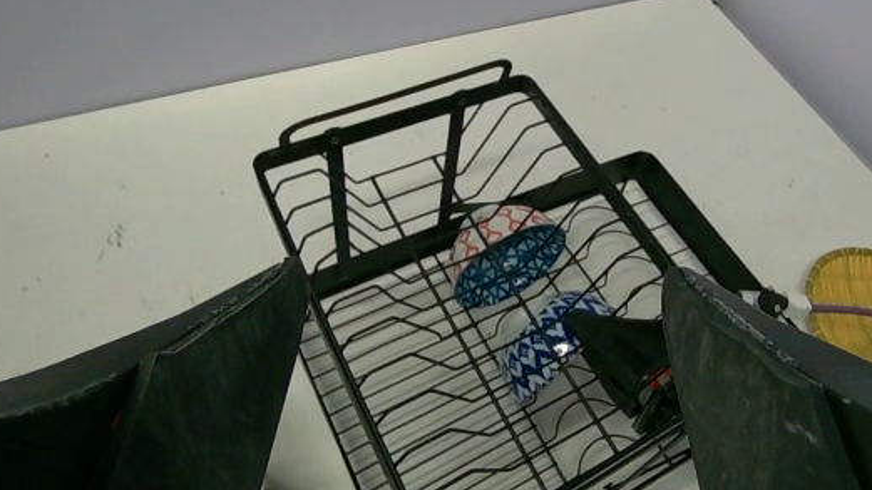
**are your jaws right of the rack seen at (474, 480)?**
Yes

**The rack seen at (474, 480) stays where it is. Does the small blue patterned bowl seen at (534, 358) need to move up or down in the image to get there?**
Down

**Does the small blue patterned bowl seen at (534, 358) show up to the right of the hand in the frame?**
Yes

